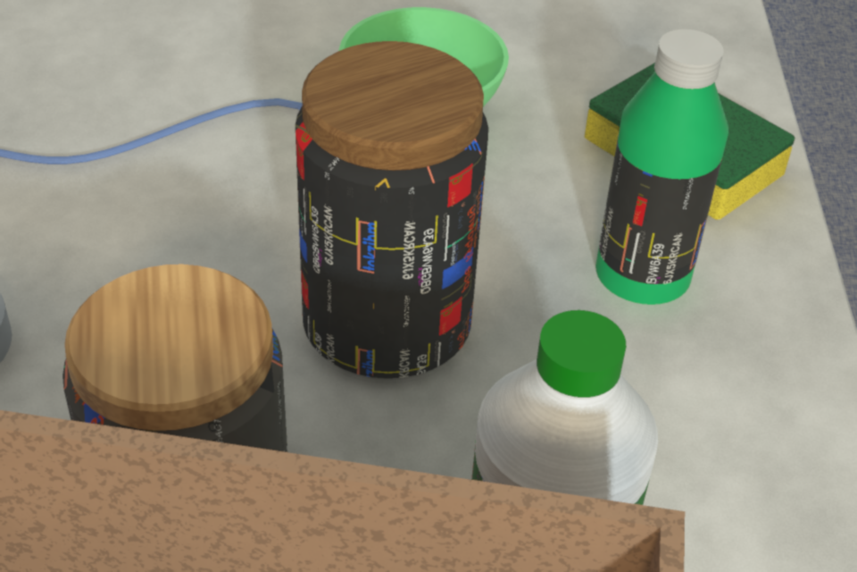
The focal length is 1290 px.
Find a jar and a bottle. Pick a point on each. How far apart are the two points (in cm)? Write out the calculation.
Jar: pixel (389, 206), depth ≈ 55.1 cm
Bottle: pixel (569, 417), depth ≈ 44.9 cm
Offset in the image plane ≈ 10.4 cm
Depth offset = 55.1 − 44.9 = 10.2 cm
Straight-line distance = √(offset in the image plane² + depth offset²) = √(10.4² + 10.2²) = 14.6 cm
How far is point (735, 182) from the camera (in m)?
0.717
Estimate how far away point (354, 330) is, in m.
0.608
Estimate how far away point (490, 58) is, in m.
0.793
